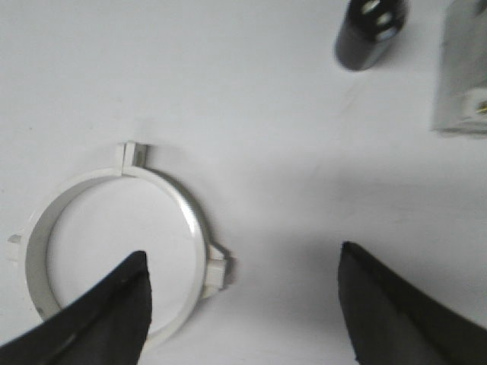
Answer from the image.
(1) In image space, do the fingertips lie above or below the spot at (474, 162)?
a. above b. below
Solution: b.
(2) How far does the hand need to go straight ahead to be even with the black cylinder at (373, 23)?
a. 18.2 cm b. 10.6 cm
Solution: b.
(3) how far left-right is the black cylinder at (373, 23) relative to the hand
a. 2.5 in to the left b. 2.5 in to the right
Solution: b.
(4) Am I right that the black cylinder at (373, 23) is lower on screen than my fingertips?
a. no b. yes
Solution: a.
